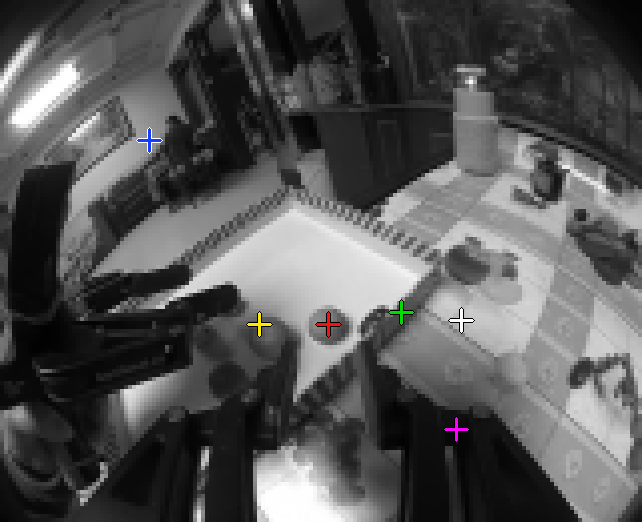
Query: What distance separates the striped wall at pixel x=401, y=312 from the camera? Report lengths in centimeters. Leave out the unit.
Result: 16.6
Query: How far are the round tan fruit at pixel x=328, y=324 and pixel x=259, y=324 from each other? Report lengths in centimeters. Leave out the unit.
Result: 5.1
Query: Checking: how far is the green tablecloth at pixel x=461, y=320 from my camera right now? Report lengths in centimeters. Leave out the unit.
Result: 18.0
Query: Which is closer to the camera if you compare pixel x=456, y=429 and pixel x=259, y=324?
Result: pixel x=456, y=429
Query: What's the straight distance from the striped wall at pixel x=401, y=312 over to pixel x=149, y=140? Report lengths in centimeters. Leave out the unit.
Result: 514.4
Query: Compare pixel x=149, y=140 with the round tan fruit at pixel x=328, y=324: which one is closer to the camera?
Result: round tan fruit at pixel x=328, y=324
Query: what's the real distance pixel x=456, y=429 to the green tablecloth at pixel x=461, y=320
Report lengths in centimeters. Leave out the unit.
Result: 13.9
